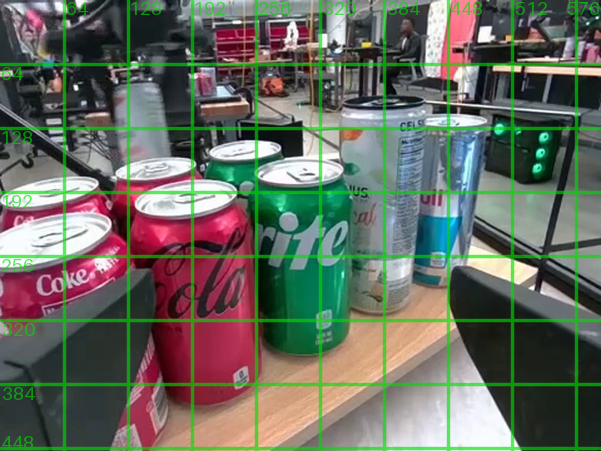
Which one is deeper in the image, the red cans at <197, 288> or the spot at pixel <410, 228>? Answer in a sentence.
I'd go with the spot at pixel <410, 228>.
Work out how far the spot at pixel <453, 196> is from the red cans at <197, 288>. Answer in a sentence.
The distance is about 215 mm.
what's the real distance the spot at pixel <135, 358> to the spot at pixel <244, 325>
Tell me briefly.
143 mm or so.
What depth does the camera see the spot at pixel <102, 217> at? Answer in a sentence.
I'd estimate 190 mm.
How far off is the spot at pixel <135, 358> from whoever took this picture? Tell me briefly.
Roughly 92 mm.
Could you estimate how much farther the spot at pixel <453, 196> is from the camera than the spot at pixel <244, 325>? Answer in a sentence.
The spot at pixel <453, 196> is farther by 92 mm.
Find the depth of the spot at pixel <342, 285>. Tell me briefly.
271 mm from the camera.
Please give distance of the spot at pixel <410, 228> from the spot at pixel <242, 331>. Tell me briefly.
About 146 mm apart.
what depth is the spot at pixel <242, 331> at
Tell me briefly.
Somewhere near 231 mm.
